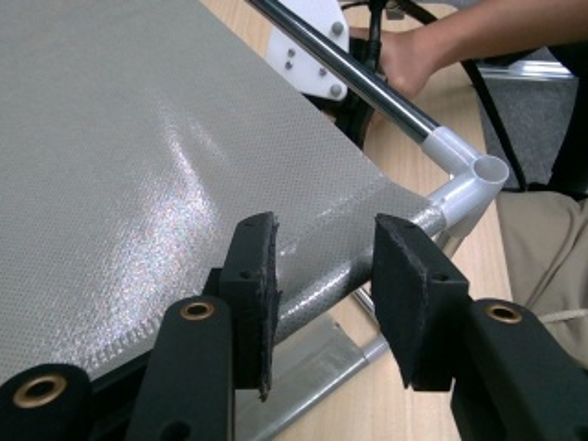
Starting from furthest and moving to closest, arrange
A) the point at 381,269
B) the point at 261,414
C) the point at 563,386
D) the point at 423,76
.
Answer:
the point at 423,76
the point at 261,414
the point at 381,269
the point at 563,386

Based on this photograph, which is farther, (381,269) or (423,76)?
(423,76)

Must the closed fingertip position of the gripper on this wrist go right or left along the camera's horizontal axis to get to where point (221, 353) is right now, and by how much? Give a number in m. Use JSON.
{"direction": "left", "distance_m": 0.019}

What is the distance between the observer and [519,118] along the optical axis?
4.032ft

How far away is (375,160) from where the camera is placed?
379mm

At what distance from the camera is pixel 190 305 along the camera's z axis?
0.071m

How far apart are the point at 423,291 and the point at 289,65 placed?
0.196 meters

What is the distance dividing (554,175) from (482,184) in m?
0.567

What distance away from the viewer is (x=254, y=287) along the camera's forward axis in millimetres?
73

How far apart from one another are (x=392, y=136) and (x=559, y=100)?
118.5cm

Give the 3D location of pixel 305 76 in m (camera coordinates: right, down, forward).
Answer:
(0.007, -0.083, 0.230)

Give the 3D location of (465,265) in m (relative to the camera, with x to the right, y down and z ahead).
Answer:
(0.137, 0.036, 0.319)

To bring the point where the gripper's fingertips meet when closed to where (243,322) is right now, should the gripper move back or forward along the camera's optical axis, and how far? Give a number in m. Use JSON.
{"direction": "back", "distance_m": 0.039}

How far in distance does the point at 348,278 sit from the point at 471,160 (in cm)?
4.9

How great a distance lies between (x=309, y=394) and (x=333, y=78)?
0.206 metres

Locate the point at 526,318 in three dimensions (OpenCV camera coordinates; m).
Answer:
(0.040, 0.017, 0.068)

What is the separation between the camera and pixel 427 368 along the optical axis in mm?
78

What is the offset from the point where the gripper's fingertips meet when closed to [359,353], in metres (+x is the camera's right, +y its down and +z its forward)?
(0.038, 0.088, 0.173)

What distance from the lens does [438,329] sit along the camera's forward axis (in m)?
0.074

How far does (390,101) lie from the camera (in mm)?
142

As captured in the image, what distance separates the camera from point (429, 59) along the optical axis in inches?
12.28

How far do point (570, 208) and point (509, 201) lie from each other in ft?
0.207

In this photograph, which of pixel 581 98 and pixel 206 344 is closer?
pixel 206 344

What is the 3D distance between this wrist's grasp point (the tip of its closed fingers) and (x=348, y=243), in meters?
0.009

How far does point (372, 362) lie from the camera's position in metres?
0.284

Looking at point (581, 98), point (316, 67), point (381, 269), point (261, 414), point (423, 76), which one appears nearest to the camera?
point (381, 269)

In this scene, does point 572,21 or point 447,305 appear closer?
point 447,305
